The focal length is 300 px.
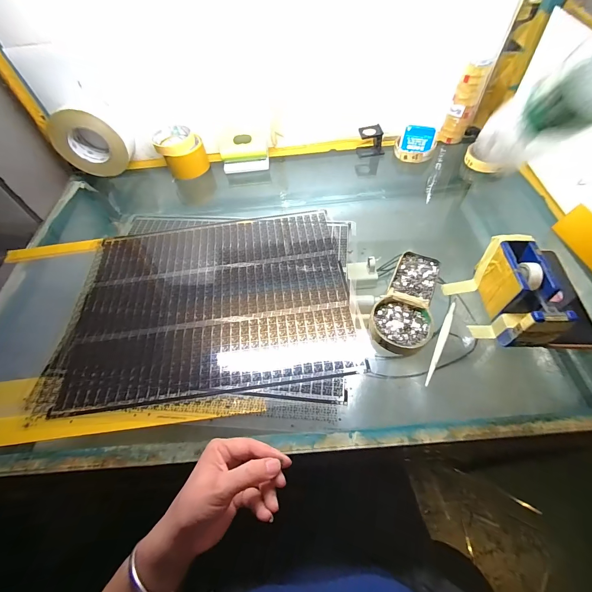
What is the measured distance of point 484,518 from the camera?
993 mm

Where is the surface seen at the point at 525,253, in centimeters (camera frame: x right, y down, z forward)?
(30.6, -5.7, 40.3)

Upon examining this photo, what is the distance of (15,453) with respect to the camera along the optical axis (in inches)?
15.07

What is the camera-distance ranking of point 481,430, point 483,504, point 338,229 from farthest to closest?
point 483,504
point 338,229
point 481,430

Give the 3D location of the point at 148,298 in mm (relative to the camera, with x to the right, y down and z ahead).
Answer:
(-241, 4, 494)

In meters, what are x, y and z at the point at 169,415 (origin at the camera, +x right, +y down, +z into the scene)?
(-0.162, 0.153, 0.386)

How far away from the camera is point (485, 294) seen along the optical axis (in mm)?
434

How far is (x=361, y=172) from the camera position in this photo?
28.74 inches

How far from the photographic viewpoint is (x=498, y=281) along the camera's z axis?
1.322ft

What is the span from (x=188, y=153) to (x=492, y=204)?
0.740m

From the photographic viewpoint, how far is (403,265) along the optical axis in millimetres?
476

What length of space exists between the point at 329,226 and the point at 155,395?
0.389m

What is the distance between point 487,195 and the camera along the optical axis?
790 millimetres

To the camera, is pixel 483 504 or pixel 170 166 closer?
pixel 170 166

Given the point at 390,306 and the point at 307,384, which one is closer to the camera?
the point at 307,384

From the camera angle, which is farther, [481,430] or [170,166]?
[170,166]

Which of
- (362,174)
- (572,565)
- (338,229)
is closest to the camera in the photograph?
(338,229)

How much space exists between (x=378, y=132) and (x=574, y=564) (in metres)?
1.266

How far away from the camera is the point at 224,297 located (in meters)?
0.480

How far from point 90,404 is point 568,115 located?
0.597 m

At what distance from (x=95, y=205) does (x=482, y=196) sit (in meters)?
1.020

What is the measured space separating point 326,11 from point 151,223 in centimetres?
56.3

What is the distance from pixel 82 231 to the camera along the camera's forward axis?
77.0 cm
